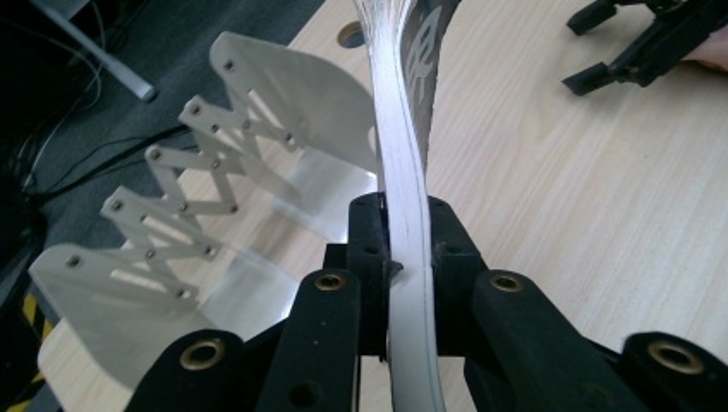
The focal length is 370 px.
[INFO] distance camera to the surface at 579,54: 0.391m.
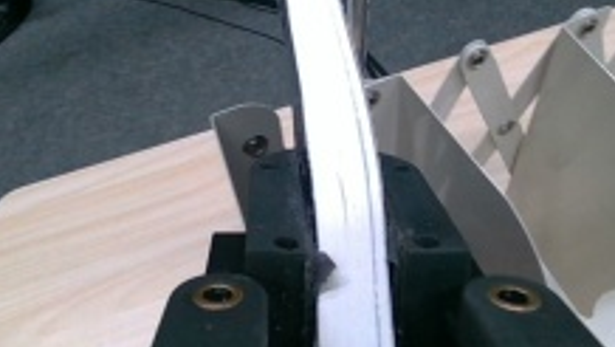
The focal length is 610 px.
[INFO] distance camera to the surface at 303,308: 0.081m.
